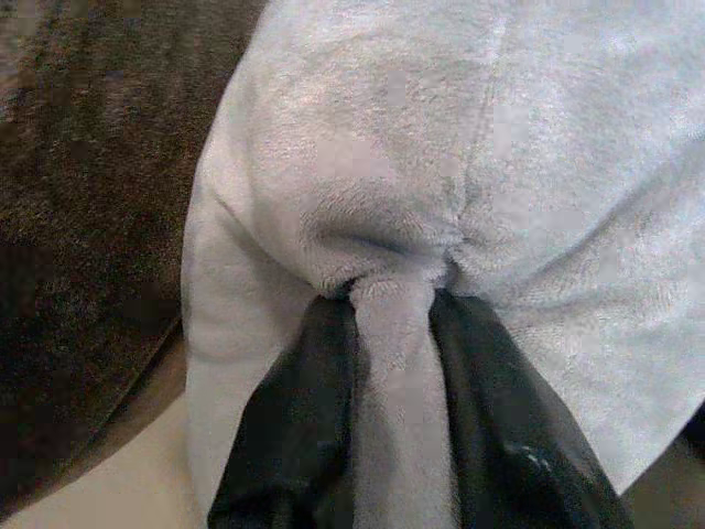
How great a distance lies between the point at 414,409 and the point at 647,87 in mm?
70

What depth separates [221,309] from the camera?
0.124m

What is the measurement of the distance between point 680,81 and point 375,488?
3.46 inches

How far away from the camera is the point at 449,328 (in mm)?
77

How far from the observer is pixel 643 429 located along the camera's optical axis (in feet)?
0.354

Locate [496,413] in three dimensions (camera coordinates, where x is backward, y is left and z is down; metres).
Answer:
(-0.064, -0.020, 0.021)

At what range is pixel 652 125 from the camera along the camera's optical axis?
81mm

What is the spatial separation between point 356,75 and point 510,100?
0.027 metres

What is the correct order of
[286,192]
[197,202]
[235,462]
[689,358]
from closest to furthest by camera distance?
1. [235,462]
2. [286,192]
3. [689,358]
4. [197,202]

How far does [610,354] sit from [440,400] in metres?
0.053

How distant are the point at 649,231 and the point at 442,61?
58 millimetres

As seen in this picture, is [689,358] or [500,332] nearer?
[500,332]

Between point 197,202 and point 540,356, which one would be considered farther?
point 197,202

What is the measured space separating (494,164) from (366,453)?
0.051m

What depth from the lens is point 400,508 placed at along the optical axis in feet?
0.219

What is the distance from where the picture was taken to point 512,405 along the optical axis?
0.064 meters

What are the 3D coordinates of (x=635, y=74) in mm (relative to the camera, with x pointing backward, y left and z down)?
(-79, -49, -34)

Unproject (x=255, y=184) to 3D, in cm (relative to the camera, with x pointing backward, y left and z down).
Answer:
(-9.2, 2.0, -1.7)

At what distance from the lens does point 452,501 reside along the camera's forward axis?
6.4 centimetres

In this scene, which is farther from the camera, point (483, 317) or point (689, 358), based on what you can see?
point (689, 358)

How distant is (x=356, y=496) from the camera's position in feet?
0.220

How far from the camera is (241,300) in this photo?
0.396ft

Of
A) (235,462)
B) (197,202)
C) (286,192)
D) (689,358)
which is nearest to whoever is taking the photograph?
(235,462)
